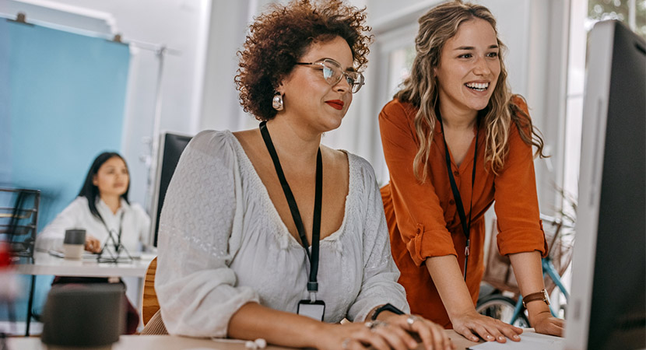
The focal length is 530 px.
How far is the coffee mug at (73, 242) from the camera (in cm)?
266.4
